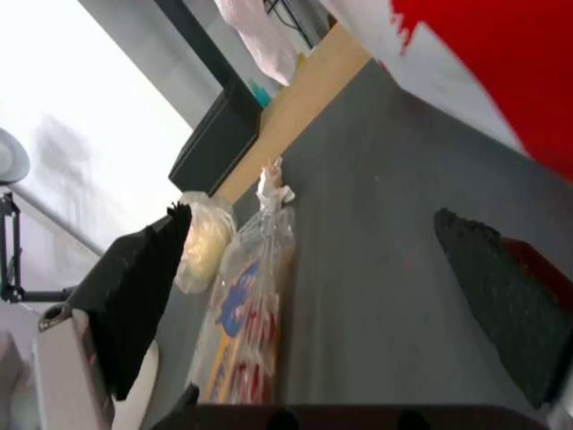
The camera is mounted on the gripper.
Q1. Find the real distance, not the image one, between pixel 178,303 and pixel 208,125. No need to be exact. Spell it out.
A1. twenty-seven centimetres

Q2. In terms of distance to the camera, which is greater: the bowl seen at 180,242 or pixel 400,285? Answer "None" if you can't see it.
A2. None

Q3. Please tell me the depth of pixel 520,120 as seen from the camera. No need to be exact. Spell it out.
A3. twelve centimetres

